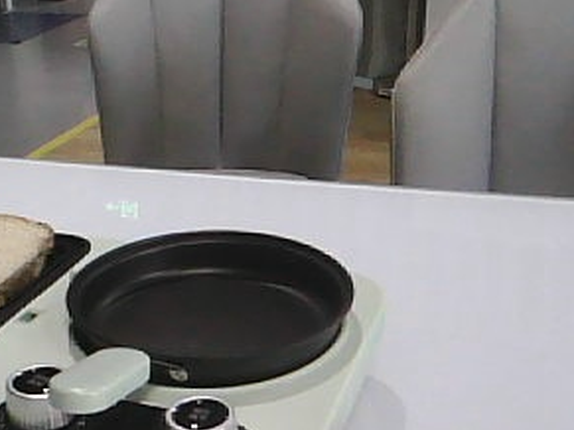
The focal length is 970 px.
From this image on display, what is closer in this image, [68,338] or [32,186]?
[68,338]

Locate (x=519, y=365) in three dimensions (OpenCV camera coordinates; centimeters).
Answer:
(14.5, 9.5, 63.0)

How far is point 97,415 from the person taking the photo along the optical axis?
0.451 metres

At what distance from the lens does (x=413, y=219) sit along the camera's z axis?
0.859 meters

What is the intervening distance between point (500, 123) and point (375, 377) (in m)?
0.778

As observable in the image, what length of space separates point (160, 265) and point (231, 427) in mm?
204

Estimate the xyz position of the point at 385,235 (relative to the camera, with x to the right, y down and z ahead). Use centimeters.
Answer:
(8.1, 1.8, 82.7)

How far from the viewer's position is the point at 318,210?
0.879 metres

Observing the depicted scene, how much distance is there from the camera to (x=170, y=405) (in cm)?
46.8

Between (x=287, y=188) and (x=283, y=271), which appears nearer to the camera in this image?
(x=283, y=271)

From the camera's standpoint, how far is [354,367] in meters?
0.507

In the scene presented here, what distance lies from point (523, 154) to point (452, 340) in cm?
71.8

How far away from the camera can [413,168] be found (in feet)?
4.230

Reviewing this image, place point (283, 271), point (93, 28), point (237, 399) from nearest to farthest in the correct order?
point (237, 399)
point (283, 271)
point (93, 28)

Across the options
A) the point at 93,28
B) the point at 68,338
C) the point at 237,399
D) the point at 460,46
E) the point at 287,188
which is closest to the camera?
the point at 237,399

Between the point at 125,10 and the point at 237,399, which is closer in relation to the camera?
the point at 237,399

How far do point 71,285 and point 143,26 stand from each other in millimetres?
1280

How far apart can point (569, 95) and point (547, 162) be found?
0.087 m

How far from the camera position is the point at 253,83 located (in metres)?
1.832

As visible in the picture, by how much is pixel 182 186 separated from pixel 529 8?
597 millimetres

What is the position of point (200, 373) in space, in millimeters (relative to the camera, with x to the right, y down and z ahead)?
(-43, 79, 479)

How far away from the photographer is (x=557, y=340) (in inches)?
26.15

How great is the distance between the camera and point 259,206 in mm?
891
